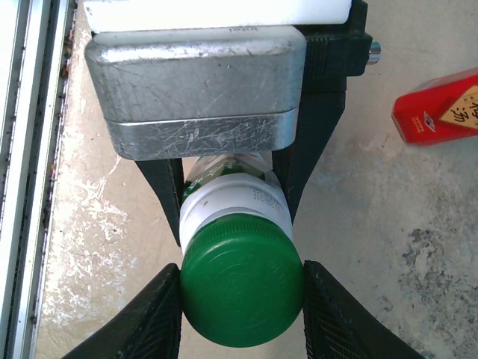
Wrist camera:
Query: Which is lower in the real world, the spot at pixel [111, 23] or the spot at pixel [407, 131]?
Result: The spot at pixel [407, 131].
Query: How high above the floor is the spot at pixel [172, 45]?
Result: 23.6cm.
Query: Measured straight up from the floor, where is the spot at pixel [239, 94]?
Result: 23.3cm.
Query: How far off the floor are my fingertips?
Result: 19.4cm.
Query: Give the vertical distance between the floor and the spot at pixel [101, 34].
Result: 23.0cm.
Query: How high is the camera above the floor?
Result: 28.7cm.
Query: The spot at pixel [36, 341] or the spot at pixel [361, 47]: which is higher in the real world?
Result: The spot at pixel [361, 47].
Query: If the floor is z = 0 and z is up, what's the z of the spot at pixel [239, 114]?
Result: 23.1cm.
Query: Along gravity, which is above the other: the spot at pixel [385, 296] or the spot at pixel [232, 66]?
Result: The spot at pixel [232, 66].
